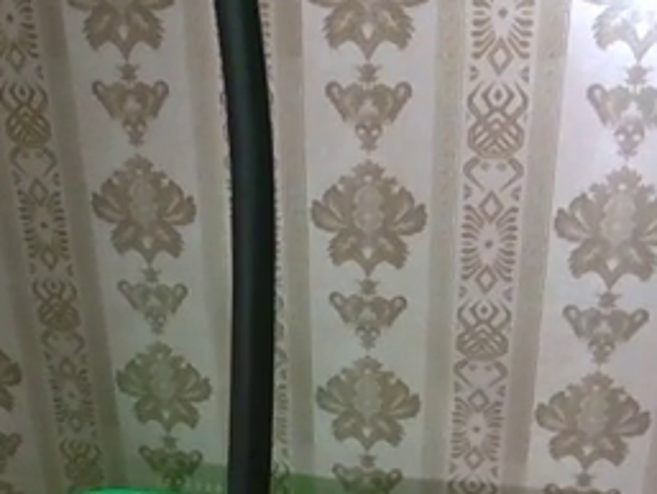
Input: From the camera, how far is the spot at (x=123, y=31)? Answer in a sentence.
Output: Its depth is about 576 millimetres.
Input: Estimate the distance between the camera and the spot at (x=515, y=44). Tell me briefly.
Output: 549 millimetres.
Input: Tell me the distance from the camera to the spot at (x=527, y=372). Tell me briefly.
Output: Close to 638 millimetres.
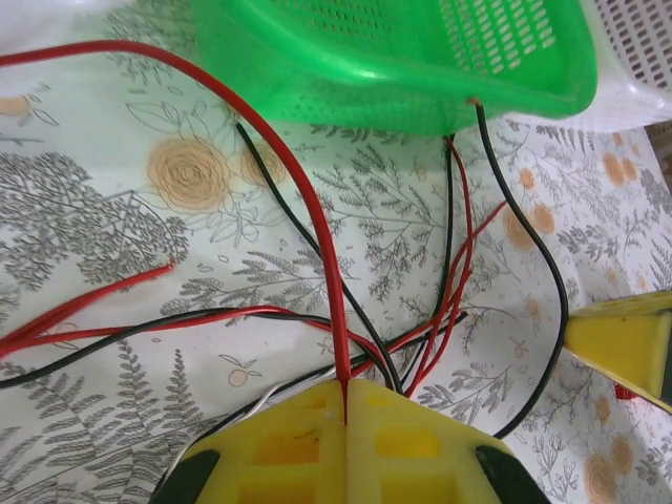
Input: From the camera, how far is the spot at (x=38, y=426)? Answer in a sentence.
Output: Its depth is about 152 millimetres.
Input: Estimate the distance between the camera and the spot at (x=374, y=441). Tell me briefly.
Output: 69 millimetres.
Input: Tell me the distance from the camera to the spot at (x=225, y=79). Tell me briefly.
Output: Close to 203 millimetres.
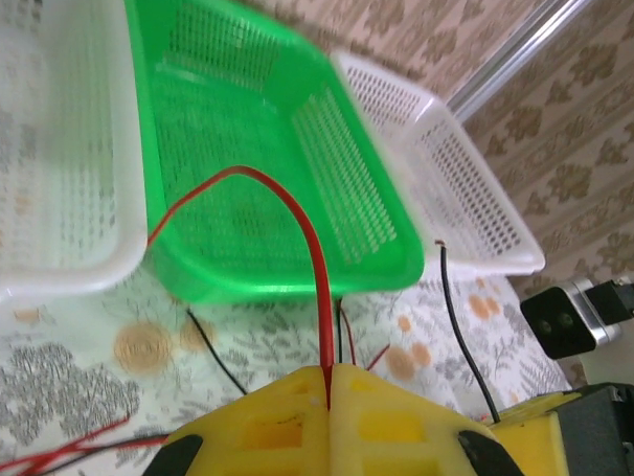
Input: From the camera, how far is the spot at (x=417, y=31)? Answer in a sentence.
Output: Its depth is about 653 millimetres.
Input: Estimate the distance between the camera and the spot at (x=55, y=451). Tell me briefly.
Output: 237 millimetres.
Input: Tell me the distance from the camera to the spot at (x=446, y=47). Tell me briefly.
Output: Close to 701 millimetres.
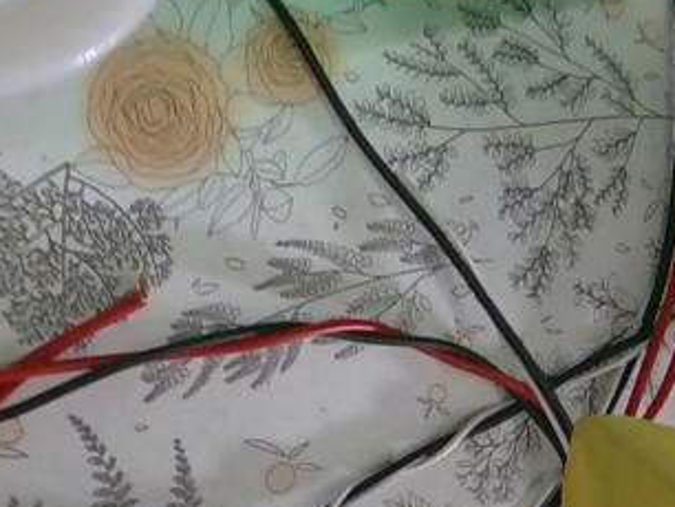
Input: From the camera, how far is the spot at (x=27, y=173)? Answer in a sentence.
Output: Its depth is about 211 millimetres.
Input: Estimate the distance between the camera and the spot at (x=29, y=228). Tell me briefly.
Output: 211 millimetres.
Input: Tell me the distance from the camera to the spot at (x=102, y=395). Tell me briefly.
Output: Close to 218 millimetres.
